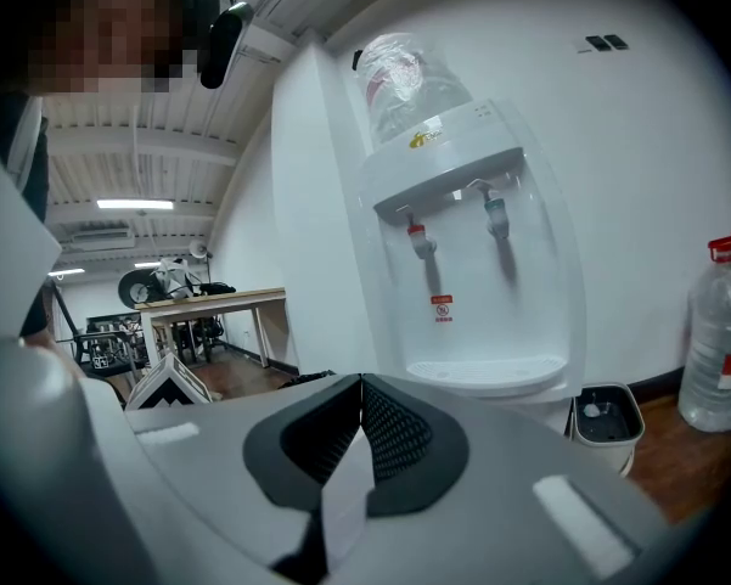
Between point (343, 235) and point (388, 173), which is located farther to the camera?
point (343, 235)

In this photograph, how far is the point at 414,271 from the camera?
0.30m

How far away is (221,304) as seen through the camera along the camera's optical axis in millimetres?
957

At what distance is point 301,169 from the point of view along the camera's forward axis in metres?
0.73

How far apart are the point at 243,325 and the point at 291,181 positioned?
2198 millimetres

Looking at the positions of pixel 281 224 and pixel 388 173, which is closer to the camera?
pixel 388 173

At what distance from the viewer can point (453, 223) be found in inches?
10.08

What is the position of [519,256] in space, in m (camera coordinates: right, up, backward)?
(0.213, 0.049, -0.206)

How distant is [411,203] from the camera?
27.9cm

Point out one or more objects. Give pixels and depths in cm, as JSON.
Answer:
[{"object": "dispenser", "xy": [465, 221], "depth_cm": 24.5}]

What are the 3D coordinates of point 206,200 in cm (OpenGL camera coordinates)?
(-301.2, 171.4, -256.4)

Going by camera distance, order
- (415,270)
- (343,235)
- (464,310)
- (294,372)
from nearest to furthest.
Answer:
(464,310), (415,270), (343,235), (294,372)

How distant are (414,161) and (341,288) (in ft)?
1.54

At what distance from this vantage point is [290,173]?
0.79 m

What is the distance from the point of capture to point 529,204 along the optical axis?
182 millimetres

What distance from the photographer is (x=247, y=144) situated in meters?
1.70

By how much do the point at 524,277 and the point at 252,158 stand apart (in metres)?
2.66

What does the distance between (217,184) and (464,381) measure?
3798mm
